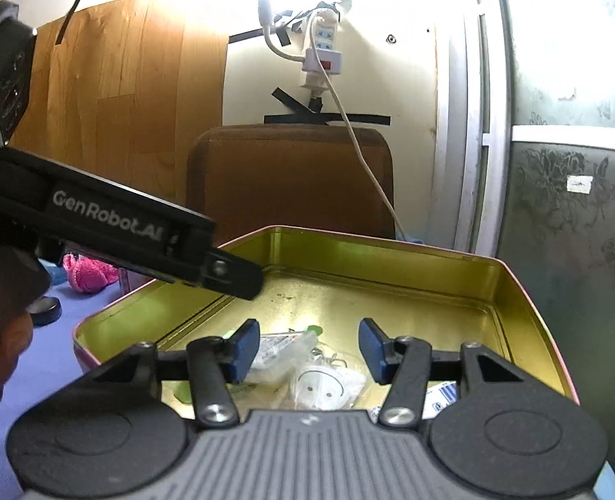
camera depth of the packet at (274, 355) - 18.6 centimeters.
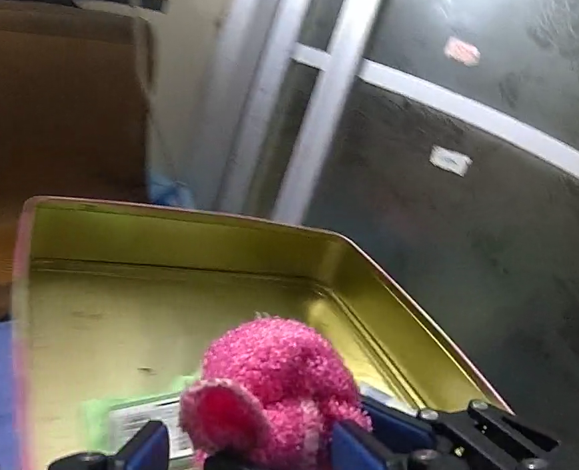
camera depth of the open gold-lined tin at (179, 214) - 41.7 centimeters.
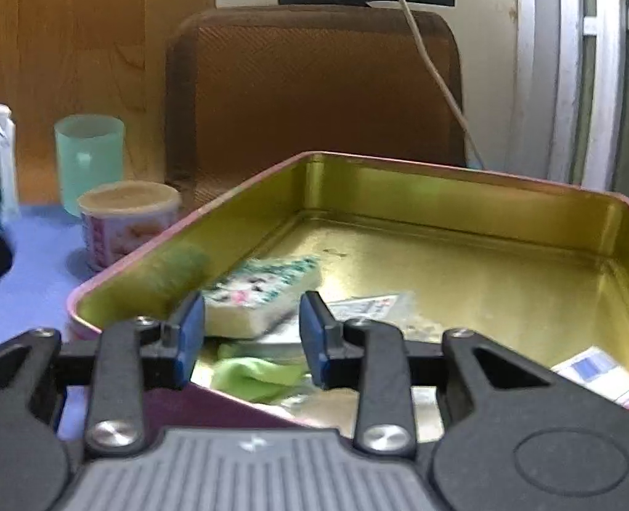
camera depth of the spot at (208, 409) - 13.7 centimeters.
